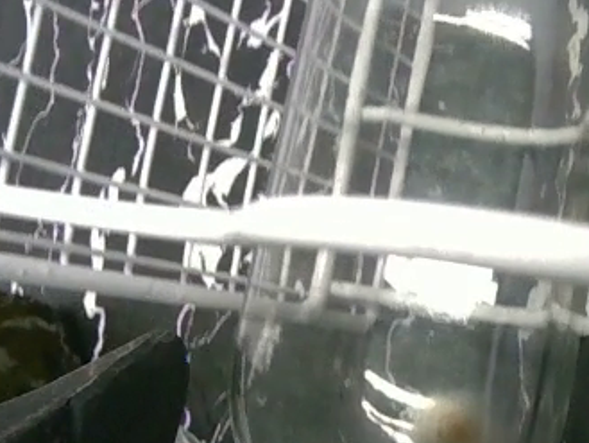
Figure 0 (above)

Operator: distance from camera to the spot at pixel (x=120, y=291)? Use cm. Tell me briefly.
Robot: Approximately 14.5 cm.
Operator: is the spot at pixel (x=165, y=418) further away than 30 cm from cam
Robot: no
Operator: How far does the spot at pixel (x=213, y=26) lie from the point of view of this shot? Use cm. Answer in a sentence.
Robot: The depth is 27.1 cm.
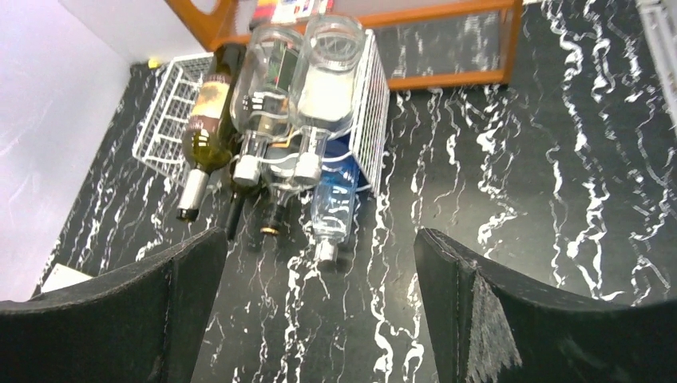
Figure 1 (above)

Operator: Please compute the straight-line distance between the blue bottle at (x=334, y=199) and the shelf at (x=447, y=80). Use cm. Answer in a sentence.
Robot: My estimate is 29.3 cm.
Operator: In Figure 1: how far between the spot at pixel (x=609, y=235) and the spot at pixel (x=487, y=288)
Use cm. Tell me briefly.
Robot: Roughly 46.8 cm.
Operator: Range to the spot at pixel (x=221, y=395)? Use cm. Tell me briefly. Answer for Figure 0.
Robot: 23.3 cm or so.
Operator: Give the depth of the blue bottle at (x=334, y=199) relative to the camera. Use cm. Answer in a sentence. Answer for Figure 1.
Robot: I'd estimate 49.5 cm.
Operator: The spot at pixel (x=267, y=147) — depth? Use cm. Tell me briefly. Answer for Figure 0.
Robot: Approximately 24.1 cm.
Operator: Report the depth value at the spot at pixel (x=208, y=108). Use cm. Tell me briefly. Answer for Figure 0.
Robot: About 26.4 cm from the camera.
